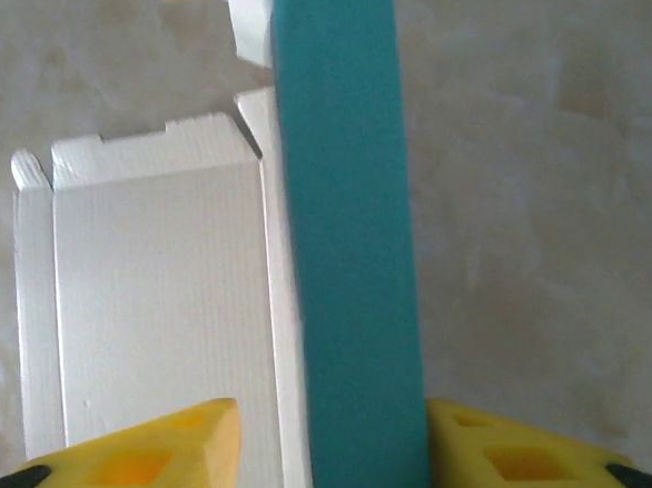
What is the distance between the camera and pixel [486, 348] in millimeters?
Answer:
I'd say 196 millimeters.
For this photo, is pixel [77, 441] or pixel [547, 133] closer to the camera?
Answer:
Pixel [547, 133] is closer.
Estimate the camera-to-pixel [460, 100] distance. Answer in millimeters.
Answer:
It's roughly 211 millimeters from the lens.
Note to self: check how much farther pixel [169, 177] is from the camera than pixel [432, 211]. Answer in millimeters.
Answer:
Looks like 39 millimeters.
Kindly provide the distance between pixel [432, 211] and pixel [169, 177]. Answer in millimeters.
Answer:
I get 146 millimeters.
